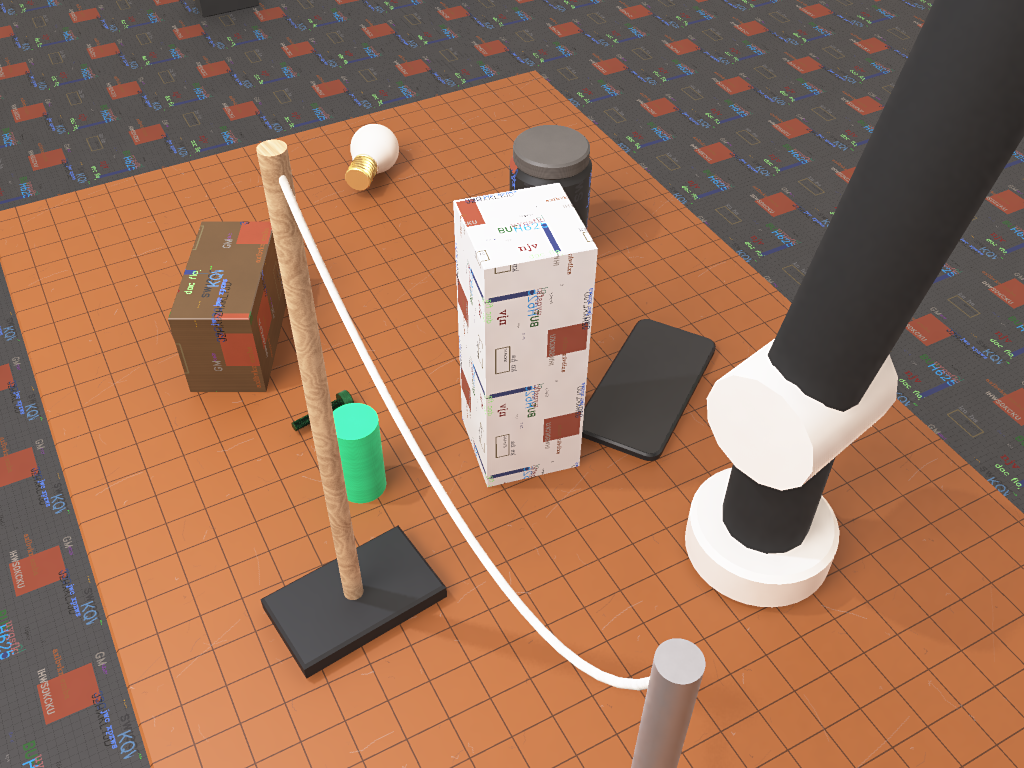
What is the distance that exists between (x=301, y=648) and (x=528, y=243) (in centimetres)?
28.8

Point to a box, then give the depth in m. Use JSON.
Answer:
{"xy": [523, 329], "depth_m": 0.648}

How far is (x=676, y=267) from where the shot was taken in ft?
3.054

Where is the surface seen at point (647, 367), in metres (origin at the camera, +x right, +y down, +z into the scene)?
(0.110, -0.013, 0.828)

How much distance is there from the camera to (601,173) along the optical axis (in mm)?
1036

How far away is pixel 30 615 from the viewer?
155.0 centimetres

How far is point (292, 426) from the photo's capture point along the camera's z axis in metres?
0.782

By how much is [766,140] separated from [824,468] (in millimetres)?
2030

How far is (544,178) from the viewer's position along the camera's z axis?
2.805 feet

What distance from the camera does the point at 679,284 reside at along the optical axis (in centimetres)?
91.4

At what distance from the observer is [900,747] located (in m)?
0.614

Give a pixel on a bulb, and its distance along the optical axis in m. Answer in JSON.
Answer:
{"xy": [371, 155], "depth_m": 0.992}

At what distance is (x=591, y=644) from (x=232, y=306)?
1.189 feet

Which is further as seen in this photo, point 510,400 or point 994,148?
point 510,400

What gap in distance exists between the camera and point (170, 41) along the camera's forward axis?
111.03 inches

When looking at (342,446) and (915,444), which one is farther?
(915,444)

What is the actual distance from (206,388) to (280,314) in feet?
0.311

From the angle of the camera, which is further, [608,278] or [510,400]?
[608,278]

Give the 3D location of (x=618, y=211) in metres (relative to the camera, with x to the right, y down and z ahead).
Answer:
(0.103, -0.167, 0.990)
